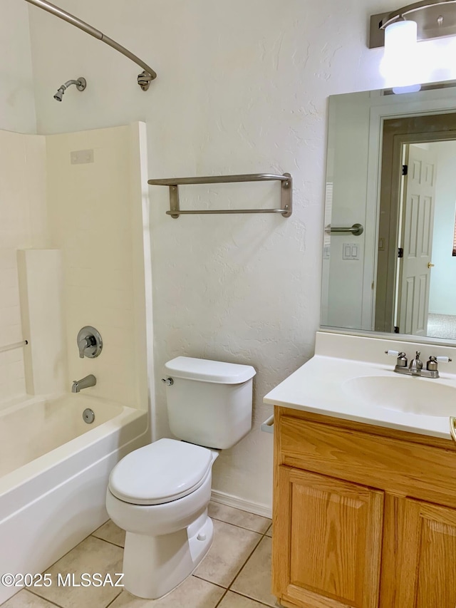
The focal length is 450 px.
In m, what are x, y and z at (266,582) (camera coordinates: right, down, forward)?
(0.14, 1.04, 1.68)

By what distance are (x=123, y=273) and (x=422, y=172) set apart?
4.63ft

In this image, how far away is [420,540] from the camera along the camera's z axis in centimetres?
123

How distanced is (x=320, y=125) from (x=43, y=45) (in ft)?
5.06

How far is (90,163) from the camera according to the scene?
223cm

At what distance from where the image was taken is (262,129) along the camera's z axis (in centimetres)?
182

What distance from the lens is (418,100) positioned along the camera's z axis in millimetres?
1547

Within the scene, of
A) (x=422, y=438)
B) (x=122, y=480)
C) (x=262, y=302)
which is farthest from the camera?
(x=262, y=302)

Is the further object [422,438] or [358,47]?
[358,47]

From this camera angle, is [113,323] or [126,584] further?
[113,323]

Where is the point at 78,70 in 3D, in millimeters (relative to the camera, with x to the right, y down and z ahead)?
(-731, -1145, 2197)

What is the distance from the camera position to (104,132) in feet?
7.09

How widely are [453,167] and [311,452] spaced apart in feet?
3.51

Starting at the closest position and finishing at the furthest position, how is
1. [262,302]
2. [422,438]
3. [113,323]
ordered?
[422,438]
[262,302]
[113,323]

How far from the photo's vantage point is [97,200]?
7.39 ft

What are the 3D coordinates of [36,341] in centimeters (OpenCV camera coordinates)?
(-102, 20, 239)

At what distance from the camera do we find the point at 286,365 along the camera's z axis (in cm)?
192

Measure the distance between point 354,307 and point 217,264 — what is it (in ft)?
2.04

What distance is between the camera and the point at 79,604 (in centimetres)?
159

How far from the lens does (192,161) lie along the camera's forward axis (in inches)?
78.5

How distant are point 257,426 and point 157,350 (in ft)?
2.03

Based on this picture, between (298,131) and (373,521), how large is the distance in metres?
1.39
